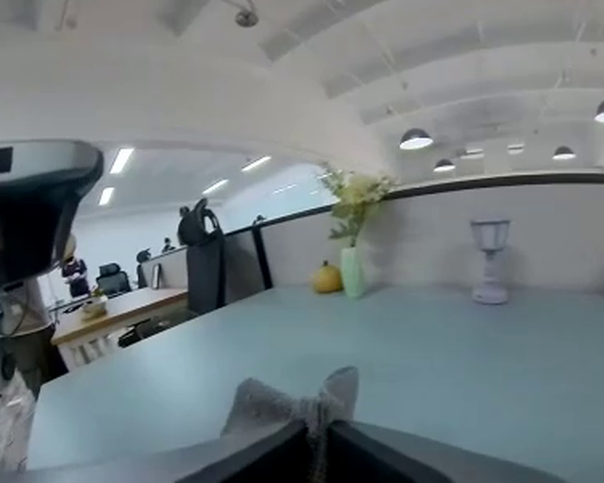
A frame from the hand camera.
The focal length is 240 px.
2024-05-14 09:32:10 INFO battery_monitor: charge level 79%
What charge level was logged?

The logged charge level was 79%.

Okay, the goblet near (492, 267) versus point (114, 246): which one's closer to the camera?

The goblet near (492, 267).

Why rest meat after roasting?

Resting lets the juices settle back through the meat so it stays moist when cut.

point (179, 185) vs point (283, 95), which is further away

Point (179, 185).

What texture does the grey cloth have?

The grey cloth looks soft and fuzzy.

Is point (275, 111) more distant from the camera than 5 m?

No.

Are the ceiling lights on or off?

The ceiling lights are on.

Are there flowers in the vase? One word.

Yes

